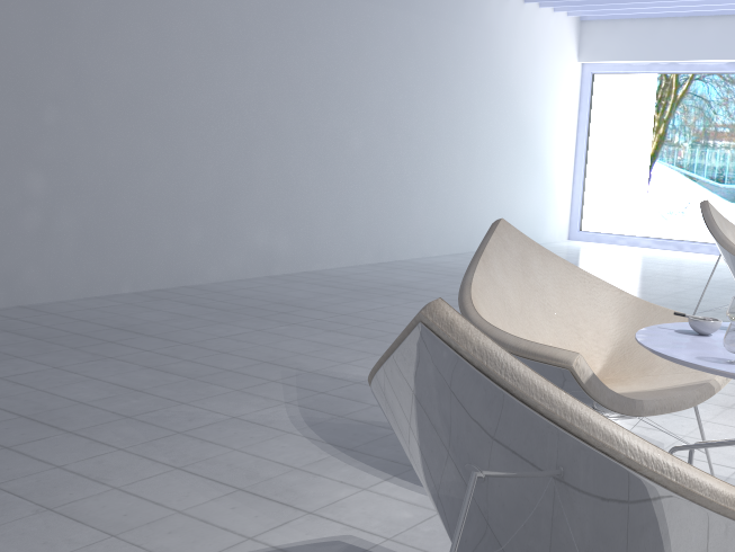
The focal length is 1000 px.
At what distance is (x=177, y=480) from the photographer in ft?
9.36

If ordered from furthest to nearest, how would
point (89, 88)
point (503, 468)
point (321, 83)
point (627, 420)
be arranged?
point (321, 83) > point (89, 88) > point (627, 420) > point (503, 468)

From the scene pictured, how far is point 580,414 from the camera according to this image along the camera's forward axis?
4.77ft

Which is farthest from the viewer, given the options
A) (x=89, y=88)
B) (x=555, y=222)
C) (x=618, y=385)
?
(x=555, y=222)

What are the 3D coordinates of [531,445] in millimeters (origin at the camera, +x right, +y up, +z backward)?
(242, -251, -1508)

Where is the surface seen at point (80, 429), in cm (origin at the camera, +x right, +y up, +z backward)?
(-95, -51, -326)

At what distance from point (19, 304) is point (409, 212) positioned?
161 inches

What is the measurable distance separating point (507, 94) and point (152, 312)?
556 cm

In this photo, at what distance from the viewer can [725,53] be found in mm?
10430

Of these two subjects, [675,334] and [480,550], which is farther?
[675,334]

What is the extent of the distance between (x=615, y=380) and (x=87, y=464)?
168 centimetres

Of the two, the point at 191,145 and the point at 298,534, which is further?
the point at 191,145

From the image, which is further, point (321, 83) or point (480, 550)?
point (321, 83)

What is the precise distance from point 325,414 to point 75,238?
2.68 meters

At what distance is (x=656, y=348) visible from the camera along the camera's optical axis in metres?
2.45

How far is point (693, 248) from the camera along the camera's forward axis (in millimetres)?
10900

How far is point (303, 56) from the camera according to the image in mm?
7271

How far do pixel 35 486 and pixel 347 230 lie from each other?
5411 mm

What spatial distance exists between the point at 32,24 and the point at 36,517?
3562 mm

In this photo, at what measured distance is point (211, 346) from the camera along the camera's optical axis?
4.70 m

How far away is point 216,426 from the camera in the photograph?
3.41m

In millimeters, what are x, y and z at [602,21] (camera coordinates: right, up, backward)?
(2563, 2779, -11108)

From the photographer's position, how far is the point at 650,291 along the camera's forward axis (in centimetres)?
760
